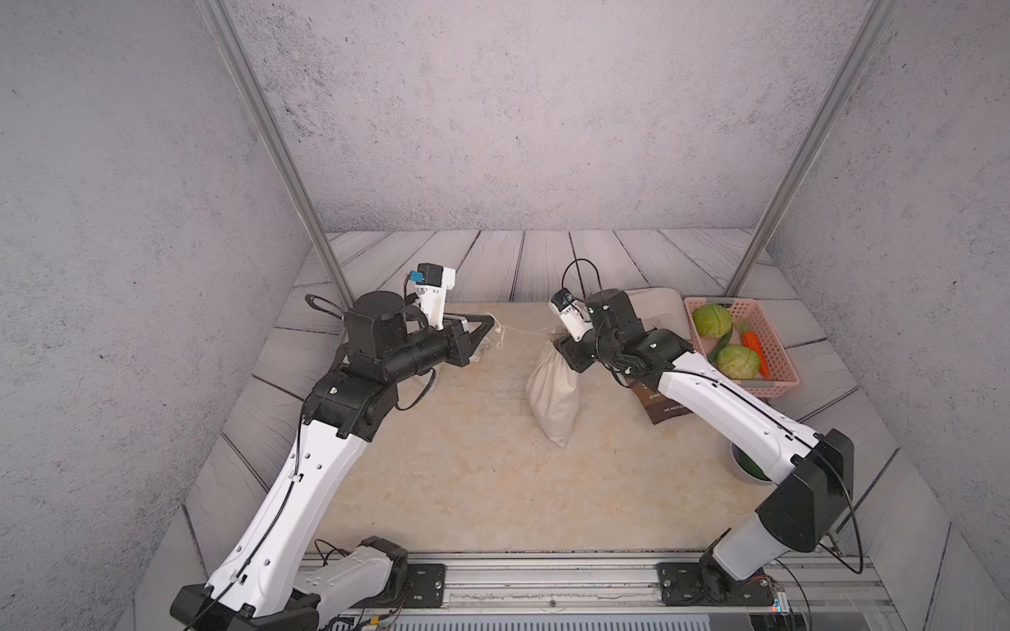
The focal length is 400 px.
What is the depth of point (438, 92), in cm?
83.2
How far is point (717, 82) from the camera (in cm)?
81.8
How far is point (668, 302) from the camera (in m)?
1.143
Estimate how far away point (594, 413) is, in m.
0.987
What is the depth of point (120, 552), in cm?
54.6
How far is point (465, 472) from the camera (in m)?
0.893
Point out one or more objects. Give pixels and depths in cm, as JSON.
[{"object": "green cucumber", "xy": [724, 340], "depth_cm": 111.8}, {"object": "orange carrot", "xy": [750, 339], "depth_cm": 110.4}]
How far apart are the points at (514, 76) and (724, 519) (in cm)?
101.0
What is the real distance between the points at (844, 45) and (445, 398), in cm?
112.1
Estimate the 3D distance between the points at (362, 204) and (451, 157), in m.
0.269
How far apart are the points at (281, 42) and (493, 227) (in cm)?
56.9
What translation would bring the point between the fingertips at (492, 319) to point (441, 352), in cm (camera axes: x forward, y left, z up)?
-8.1, 6.7, -4.9
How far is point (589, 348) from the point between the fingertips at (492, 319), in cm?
17.7
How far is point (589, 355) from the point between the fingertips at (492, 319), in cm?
18.3
